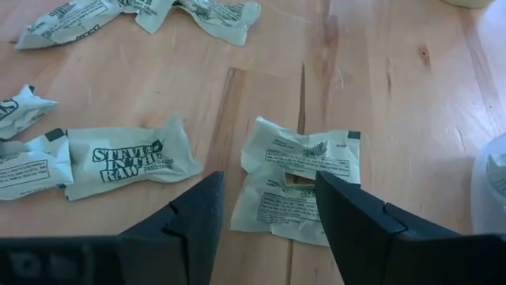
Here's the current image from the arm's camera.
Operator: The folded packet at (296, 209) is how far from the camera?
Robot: Roughly 112mm.
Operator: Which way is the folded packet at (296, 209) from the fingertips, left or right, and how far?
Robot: 9mm right.
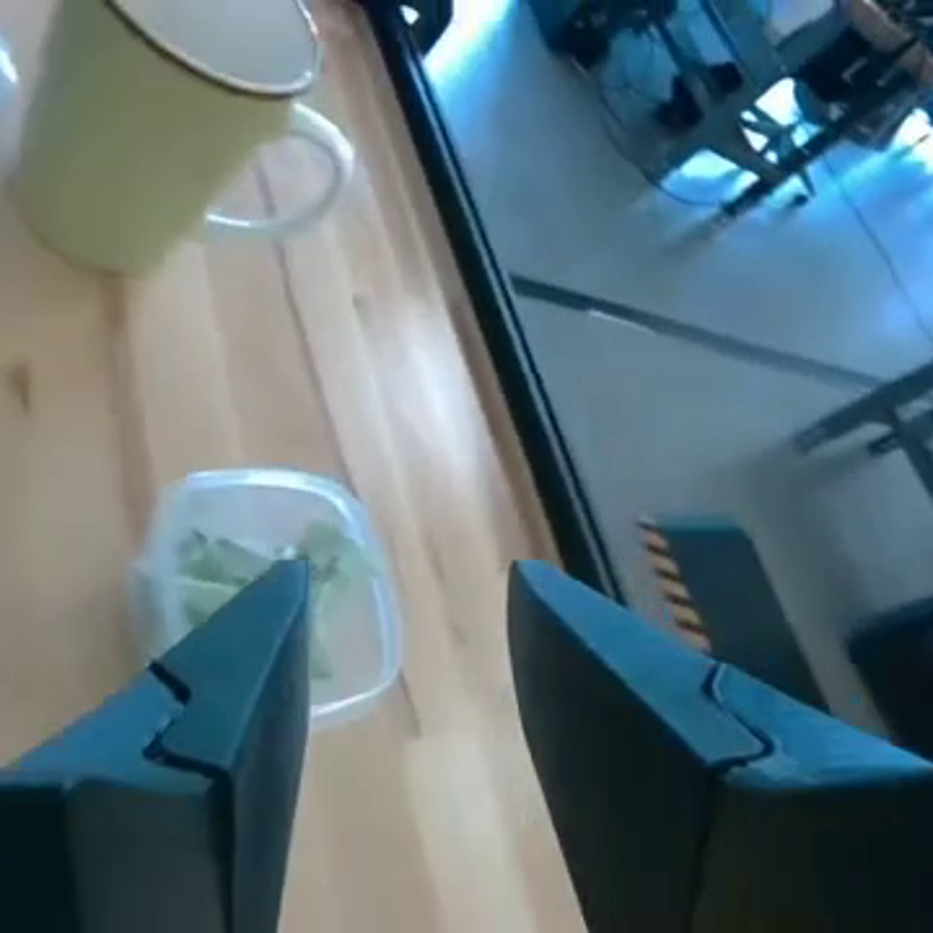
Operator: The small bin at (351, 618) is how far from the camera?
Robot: Roughly 283mm.
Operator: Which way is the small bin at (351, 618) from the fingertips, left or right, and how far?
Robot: 10mm left.
